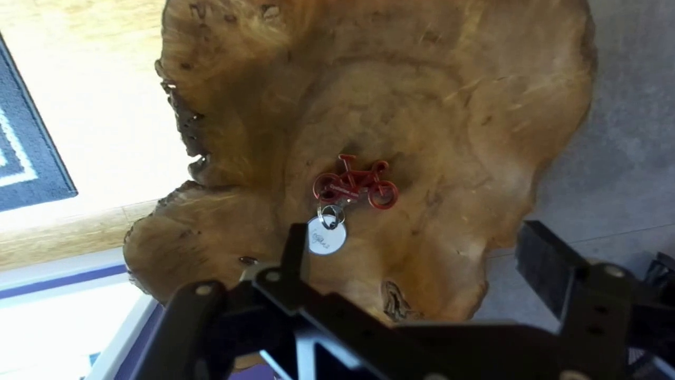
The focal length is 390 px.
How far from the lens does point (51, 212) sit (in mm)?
1095

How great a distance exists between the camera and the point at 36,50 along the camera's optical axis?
3.044 ft

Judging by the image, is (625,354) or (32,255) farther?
(32,255)

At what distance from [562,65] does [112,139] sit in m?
1.091

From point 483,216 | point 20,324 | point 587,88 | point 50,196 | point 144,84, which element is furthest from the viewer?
point 20,324

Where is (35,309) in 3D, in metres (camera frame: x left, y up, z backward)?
(0.931, -0.360, -1.183)

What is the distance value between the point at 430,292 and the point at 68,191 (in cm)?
114.8

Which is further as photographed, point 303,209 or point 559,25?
point 303,209

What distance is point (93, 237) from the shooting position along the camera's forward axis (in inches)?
44.64

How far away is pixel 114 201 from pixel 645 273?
118.4cm

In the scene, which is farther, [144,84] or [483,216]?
[144,84]

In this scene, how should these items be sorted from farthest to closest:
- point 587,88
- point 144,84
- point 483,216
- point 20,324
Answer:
point 20,324 → point 144,84 → point 483,216 → point 587,88

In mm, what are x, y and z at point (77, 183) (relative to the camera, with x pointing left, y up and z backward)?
(723, 21, -1067)

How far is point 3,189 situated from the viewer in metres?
1.054

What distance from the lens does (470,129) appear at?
0.254 metres

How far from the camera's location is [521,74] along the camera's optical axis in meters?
0.235

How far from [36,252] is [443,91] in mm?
1331

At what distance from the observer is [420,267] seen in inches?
10.70

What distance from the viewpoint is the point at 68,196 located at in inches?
42.50

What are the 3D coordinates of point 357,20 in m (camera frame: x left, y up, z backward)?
(-0.010, 0.098, -0.222)

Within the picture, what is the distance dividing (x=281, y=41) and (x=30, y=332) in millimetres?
1465

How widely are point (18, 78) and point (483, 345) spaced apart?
1.232m

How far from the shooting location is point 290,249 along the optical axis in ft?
0.433
